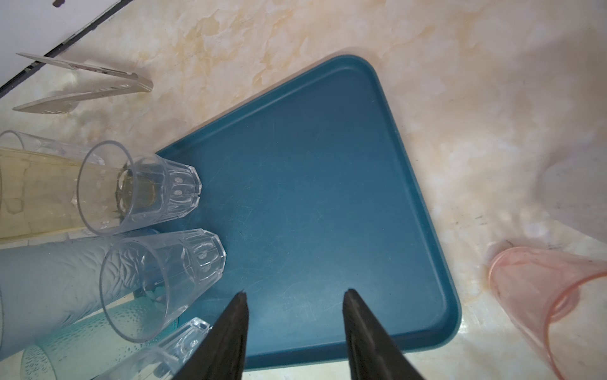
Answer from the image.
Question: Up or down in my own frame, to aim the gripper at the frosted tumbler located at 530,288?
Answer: Down.

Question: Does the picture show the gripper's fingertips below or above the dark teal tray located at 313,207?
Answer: Below.

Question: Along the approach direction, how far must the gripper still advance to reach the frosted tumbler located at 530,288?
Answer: 2.5 cm.

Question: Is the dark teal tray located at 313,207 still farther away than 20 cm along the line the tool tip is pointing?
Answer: No.

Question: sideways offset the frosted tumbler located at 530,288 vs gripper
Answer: 14.4 cm right.

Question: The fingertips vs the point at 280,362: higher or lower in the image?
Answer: Higher.

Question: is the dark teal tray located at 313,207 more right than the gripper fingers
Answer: Yes.

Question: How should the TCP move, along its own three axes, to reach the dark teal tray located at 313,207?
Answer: 2.2 cm right, 4.0 cm down, 13.0 cm forward.

